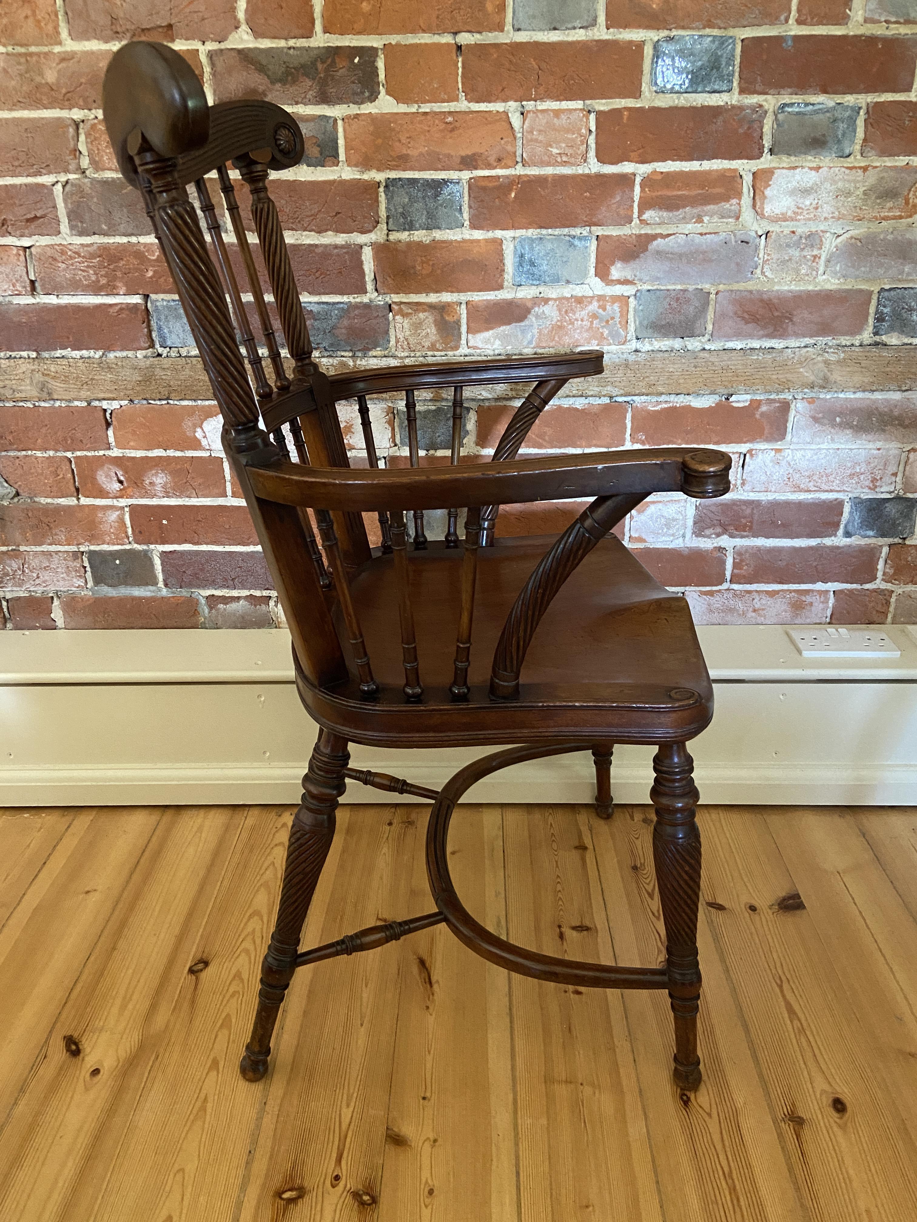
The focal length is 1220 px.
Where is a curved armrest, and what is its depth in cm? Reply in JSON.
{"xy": [494, 482], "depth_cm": 104.7}
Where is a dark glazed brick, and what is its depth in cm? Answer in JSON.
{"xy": [297, 75], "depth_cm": 150.6}
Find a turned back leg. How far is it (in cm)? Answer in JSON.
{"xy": [297, 890], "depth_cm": 126.9}
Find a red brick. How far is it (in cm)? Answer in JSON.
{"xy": [552, 71], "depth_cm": 149.7}
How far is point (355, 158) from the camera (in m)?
1.542
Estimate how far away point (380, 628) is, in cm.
129.5
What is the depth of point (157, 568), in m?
1.804
